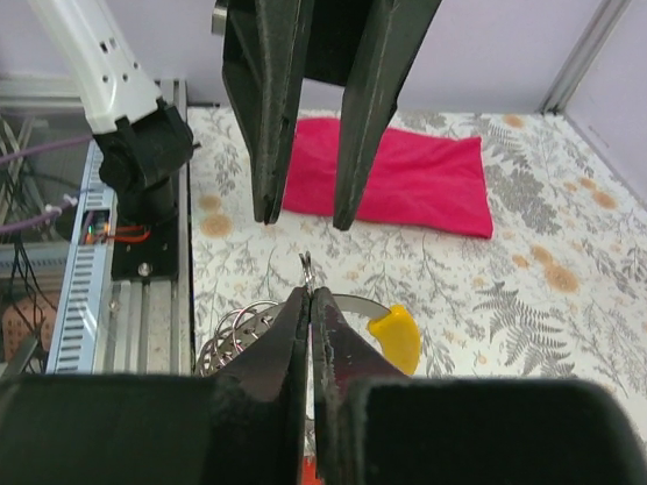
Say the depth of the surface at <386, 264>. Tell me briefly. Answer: Estimated at 0.566 m.
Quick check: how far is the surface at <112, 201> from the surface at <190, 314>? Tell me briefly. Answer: ~0.191 m
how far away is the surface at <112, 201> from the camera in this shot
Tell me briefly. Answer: Roughly 0.558 m.
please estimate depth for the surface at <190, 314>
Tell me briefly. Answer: 0.482 m.
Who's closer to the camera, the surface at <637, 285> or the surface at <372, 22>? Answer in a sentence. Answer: The closer one is the surface at <372, 22>.
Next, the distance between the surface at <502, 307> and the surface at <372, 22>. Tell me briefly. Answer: Straight line: 0.476 m.
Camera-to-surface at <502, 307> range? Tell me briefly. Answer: Looks like 0.552 m.
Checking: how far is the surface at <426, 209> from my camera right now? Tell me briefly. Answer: 0.615 m, roughly.
